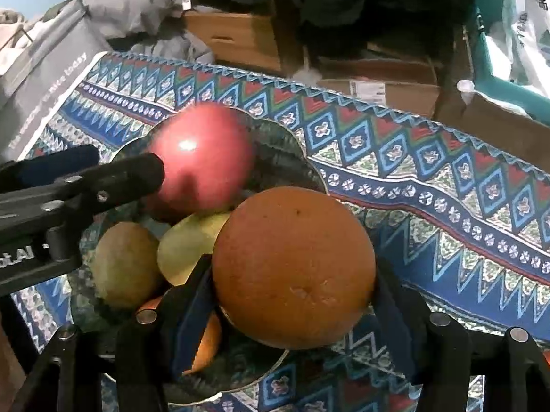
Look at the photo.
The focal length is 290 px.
Is the breadth of the large orange at pixel <293, 256> smaller than 0.04 m?
Answer: No
What is the distance between the camera and the red apple at pixel <204, 146>?
Answer: 0.163 m
So how far away from us is the large orange at pixel <293, 256> in this picture?
Answer: 0.088 m
